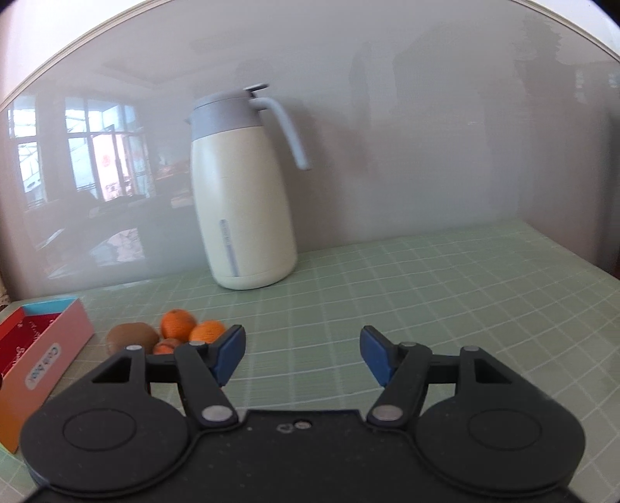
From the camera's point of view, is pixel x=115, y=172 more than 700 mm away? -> no
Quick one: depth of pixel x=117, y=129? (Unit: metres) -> 0.421 m or so.
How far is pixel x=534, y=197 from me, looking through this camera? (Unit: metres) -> Close to 0.474 m.
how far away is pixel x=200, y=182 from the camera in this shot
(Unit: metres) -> It's 0.353 m away.
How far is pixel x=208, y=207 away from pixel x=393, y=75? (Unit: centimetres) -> Straight line: 37.4 cm.
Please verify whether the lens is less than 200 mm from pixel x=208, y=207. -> no
